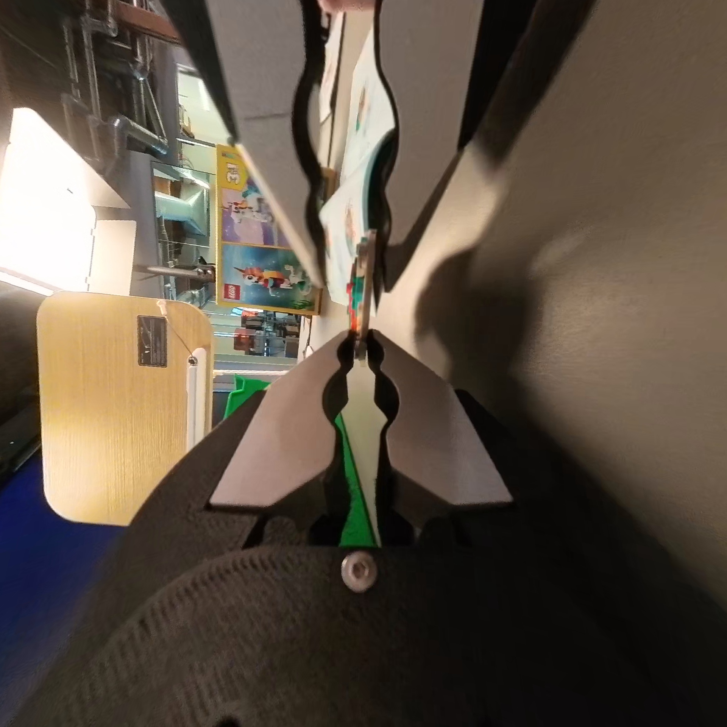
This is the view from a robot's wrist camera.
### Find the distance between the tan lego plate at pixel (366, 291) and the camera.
11.8 centimetres or so.

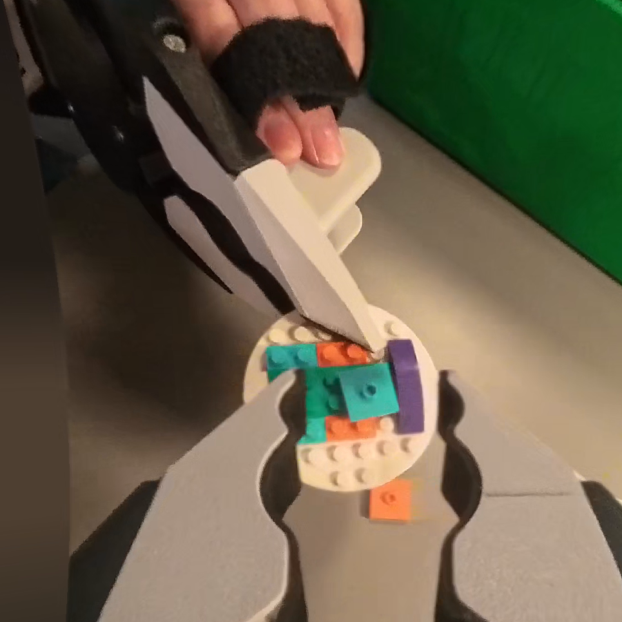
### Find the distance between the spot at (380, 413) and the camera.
15.5 centimetres or so.

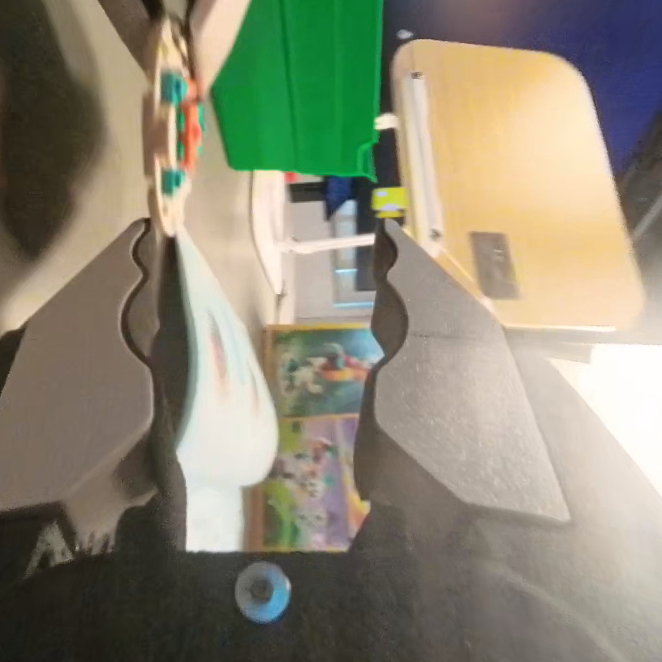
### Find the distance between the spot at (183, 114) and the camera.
11.4 centimetres or so.

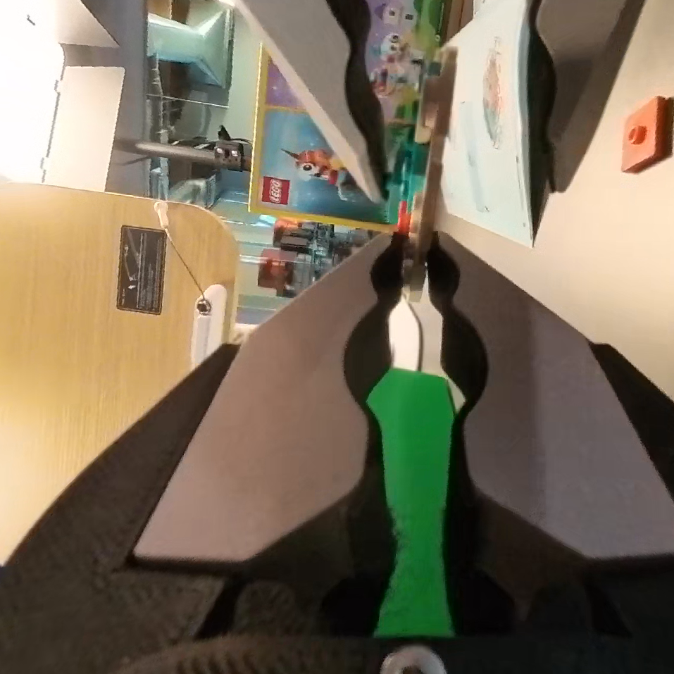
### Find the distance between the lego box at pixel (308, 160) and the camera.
44.0 centimetres or so.

